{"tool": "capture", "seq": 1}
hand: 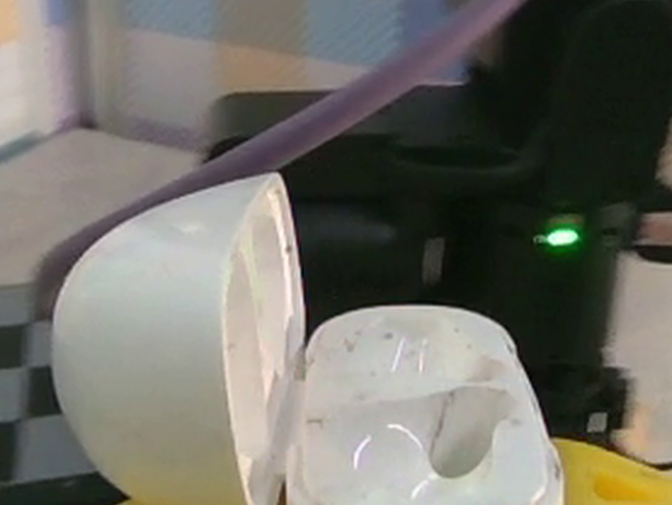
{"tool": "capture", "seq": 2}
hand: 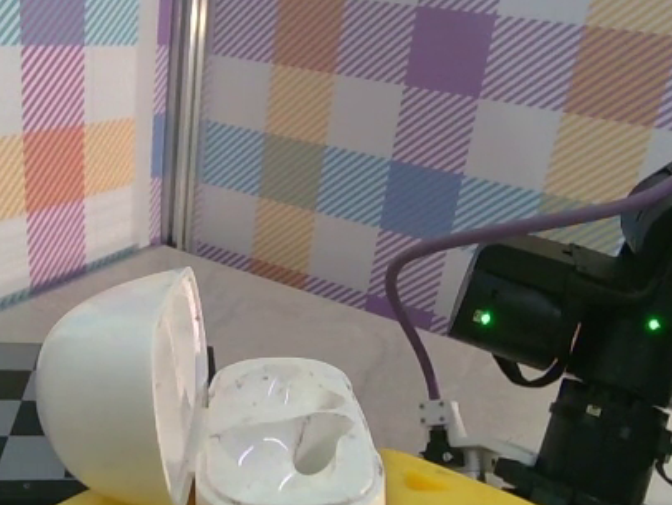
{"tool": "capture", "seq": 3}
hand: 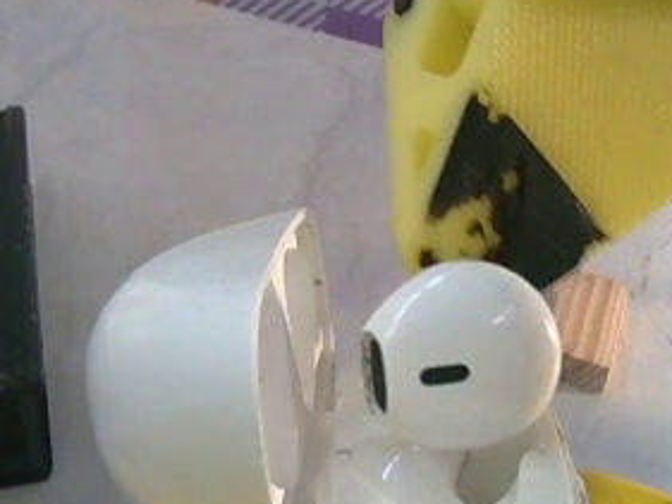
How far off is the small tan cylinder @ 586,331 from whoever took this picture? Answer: From the lens, the small tan cylinder @ 586,331 is about 384 mm away.
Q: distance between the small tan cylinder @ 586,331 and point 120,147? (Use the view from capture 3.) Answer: Going straight from the small tan cylinder @ 586,331 to point 120,147 covers 256 mm.
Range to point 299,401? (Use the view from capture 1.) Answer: Seen from the camera, point 299,401 lies at a depth of 77 mm.
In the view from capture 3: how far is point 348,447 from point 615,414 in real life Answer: The direct distance between point 615,414 and point 348,447 works out to 319 mm.
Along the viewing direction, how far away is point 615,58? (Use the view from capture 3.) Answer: Point 615,58 is at a depth of 104 mm.
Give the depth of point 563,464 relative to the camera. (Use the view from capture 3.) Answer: The camera's distance to point 563,464 comes out to 69 mm.
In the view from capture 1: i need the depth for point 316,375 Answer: Point 316,375 has a depth from the camera of 81 mm.
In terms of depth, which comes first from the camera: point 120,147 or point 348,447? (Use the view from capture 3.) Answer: For point 120,147 versus point 348,447, closer to the camera is point 348,447.
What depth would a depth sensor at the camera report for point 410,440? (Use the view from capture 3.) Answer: Looking through the camera, point 410,440 is about 69 mm away.
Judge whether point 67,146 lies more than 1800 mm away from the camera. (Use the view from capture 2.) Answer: no
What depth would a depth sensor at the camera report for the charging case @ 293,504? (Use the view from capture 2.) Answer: The camera's distance to the charging case @ 293,504 comes out to 60 mm.
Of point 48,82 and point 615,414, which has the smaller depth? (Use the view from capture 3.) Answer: Looking at point 48,82 and point 615,414, what sits nearer the lens is point 615,414.
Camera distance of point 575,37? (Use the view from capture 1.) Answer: In camera coordinates, point 575,37 has a depth of 210 mm.
